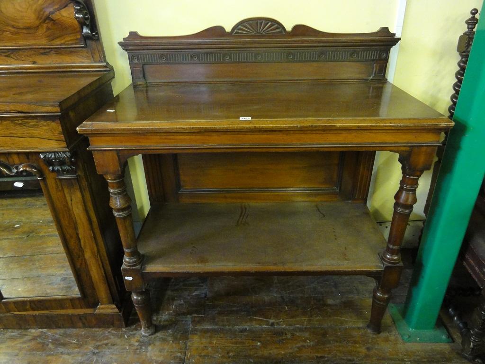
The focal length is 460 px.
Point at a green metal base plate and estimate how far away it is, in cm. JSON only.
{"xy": [417, 334], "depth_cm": 159.0}
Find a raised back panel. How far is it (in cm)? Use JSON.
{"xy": [259, 55], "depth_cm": 156.7}
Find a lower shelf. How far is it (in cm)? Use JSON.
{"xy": [260, 239], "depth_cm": 157.5}
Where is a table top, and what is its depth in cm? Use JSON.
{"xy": [261, 107], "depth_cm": 133.0}
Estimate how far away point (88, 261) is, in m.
1.541
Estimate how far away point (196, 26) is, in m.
1.564
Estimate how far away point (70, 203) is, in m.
1.441
